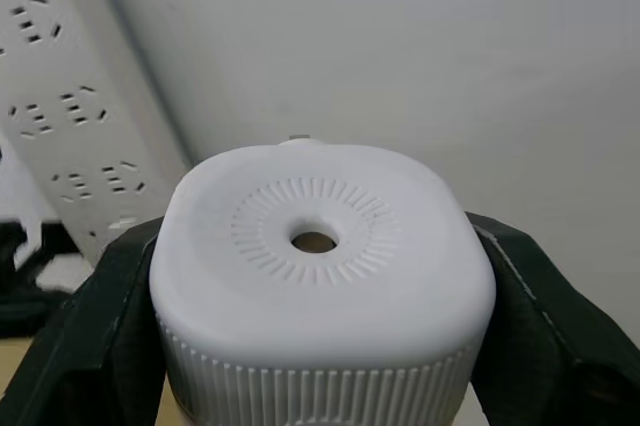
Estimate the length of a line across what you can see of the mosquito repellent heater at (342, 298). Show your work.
Actual size: about 5.1 cm
Opposite edges: (151, 298), (495, 298)
Size in the image = 495 - 151 = 344 px
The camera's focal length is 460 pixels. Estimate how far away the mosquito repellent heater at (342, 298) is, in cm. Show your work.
Distance = focal length * actual size / size in the image = 460 * 5.1 / 344 = 6.8 cm
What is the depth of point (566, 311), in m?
0.061
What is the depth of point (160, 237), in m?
0.076
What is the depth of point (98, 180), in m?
0.286
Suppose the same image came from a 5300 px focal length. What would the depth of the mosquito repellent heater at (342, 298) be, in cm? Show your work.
Distance = focal length * actual size / size in the image = 5300 * 5.1 / 344 = 78.6 cm
